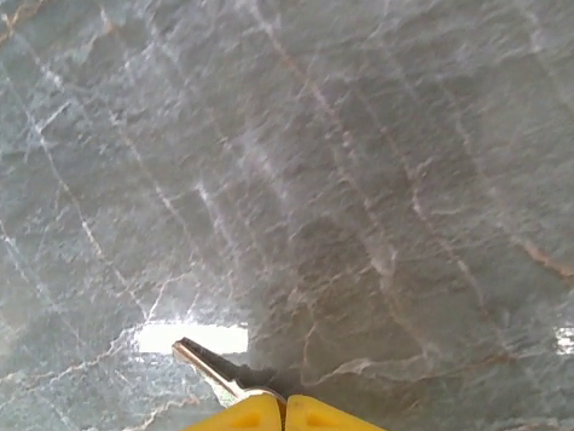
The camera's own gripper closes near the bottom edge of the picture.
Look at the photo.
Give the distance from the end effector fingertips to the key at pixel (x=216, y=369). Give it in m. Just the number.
0.018
